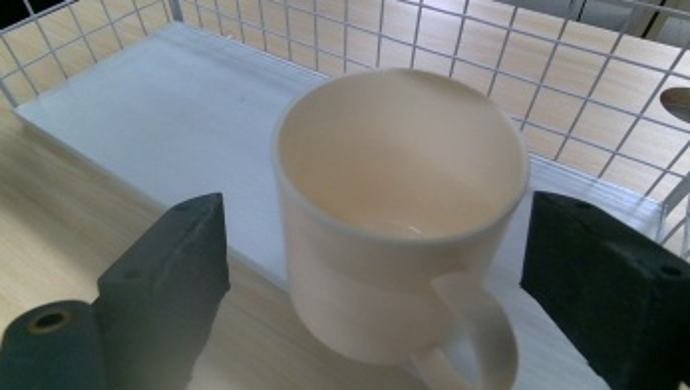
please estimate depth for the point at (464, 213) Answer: around 0.17 m
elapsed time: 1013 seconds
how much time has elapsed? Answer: 1013 seconds have elapsed.
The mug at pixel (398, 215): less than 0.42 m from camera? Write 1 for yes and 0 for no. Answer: 1
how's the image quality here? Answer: a bit soft and grainy, with dull lighting
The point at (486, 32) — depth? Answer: around 0.39 m
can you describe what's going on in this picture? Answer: an empty mug sits between two gripper fingers, with its handle pointing towards the camera. behind it there's a flat pale panel edged by a wire grid, all on a wood-grain surface.
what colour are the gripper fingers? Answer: they're a dark grey, close to black.
